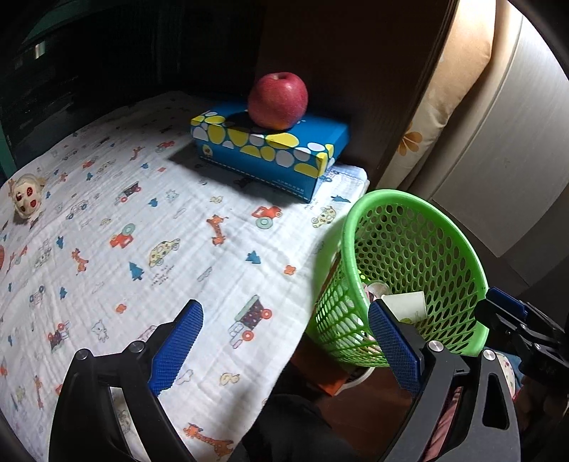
From where this photo was taken, how far away is the surface at (444, 290)? A rough figure will do. Spell it out. twelve inches
Distance of the surface at (419, 119) relative to the surface at (229, 184)? A rough figure will do. Spell it out. twenty-three inches
how far behind the surface at (190, 374), depth-wise, is the surface at (229, 184)? A rough figure will do. Spell it out. six inches
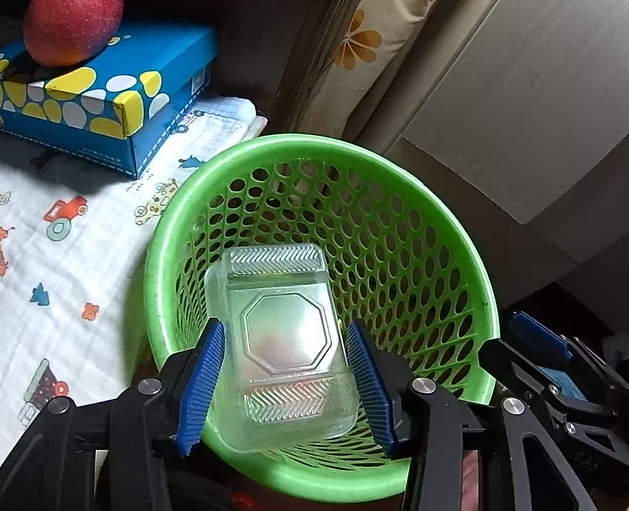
From where this photo was taken, how far away is the surface at (371, 137)? A rough figure will do. Spell it out. twenty-nine inches
Distance of the surface at (376, 315) relative to the surface at (143, 195)? A rough figure will do. Spell it out. eleven inches
how far behind the surface at (60, 39), depth-wise, is the surface at (143, 195)? A rough figure will do. Spell it out. four inches
